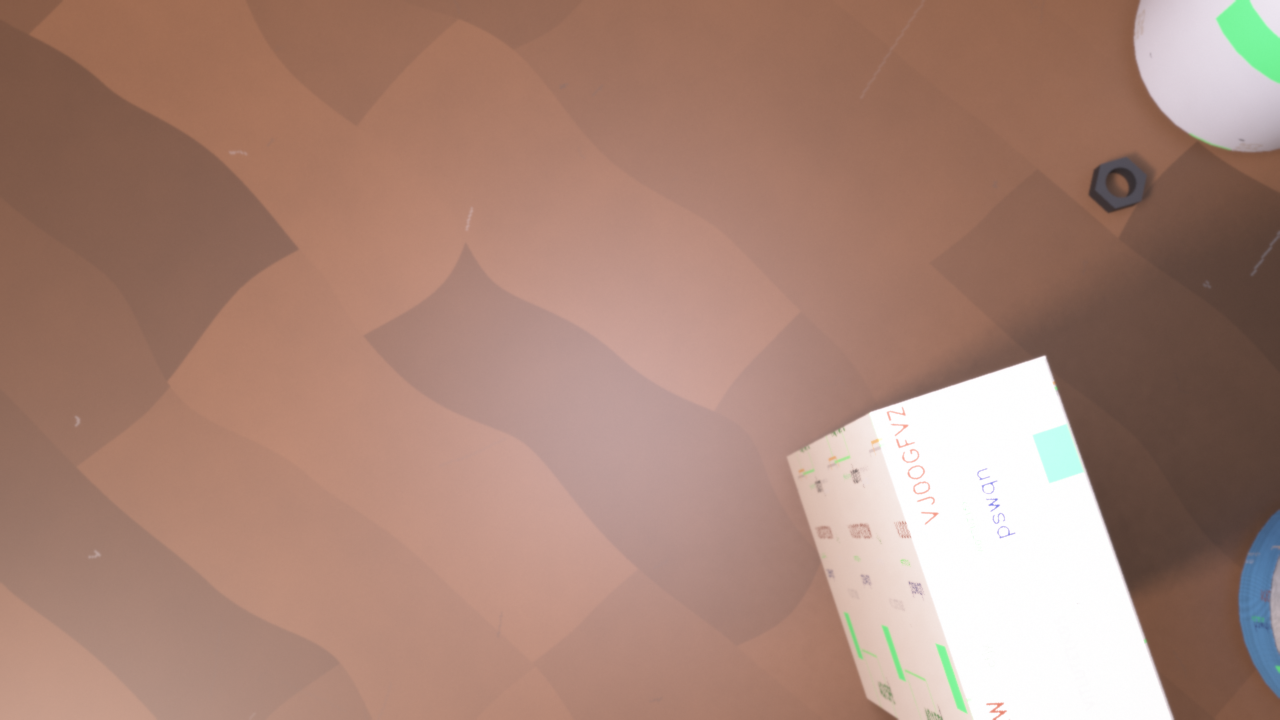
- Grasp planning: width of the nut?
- Around 1.8cm
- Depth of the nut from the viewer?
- Around 54.5cm
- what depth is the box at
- Around 34.7cm
